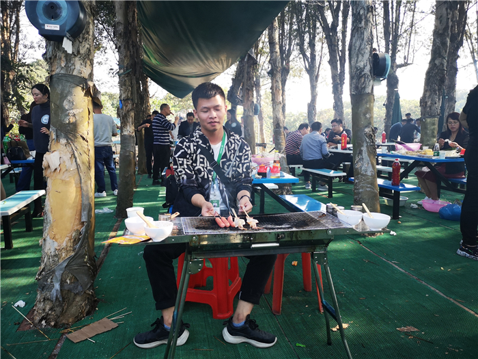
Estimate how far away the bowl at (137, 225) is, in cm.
148.0
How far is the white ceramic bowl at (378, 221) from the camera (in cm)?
163.5
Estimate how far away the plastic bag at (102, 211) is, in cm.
486.9
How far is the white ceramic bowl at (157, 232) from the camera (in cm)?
142.0
